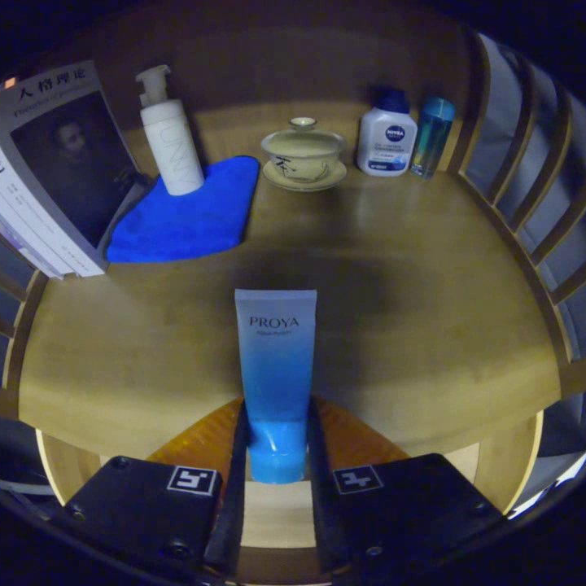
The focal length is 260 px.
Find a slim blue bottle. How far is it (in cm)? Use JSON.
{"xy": [432, 137], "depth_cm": 21.4}
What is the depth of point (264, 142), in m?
0.219
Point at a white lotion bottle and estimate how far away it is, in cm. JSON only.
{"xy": [387, 137], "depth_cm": 21.7}
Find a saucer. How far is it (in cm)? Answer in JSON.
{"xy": [303, 185], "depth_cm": 24.5}
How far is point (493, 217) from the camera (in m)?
0.213
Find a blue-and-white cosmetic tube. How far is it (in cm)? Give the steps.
Position in the image: (275, 358)
Opposite edges: (242, 386), (311, 387)
Size in the image = sqrt((311 - 242)**2 + (387 - 386)**2) = 69 px
Physical size ~ 3.3 cm
Distance from the camera = focal length * physical size / size in the image = 260 * 3.3 / 69 = 12.4 cm
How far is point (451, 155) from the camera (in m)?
0.251
